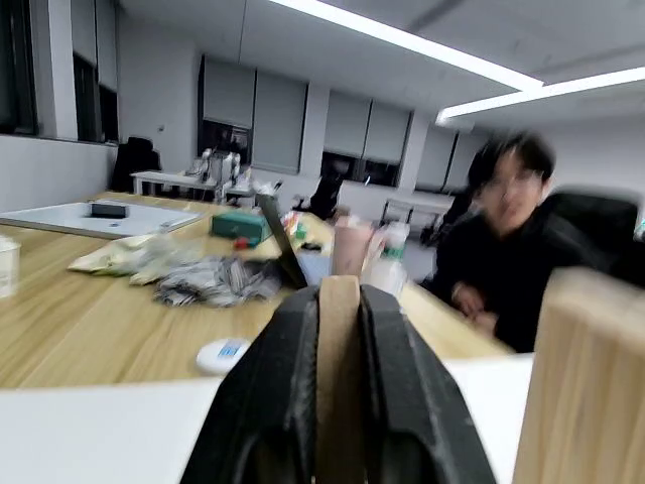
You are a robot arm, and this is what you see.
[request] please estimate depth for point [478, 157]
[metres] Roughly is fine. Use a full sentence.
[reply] Looking through the camera, point [478, 157] is about 1.00 m away.
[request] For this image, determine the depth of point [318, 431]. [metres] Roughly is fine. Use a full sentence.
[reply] Point [318, 431] appears at a camera distance of 0.07 m.
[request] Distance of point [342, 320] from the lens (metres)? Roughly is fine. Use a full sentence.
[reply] Point [342, 320] is at a depth of 0.08 m.
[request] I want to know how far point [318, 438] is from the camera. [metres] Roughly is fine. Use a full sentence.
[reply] The depth at point [318, 438] is 0.07 m.
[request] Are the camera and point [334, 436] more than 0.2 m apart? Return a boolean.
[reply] False
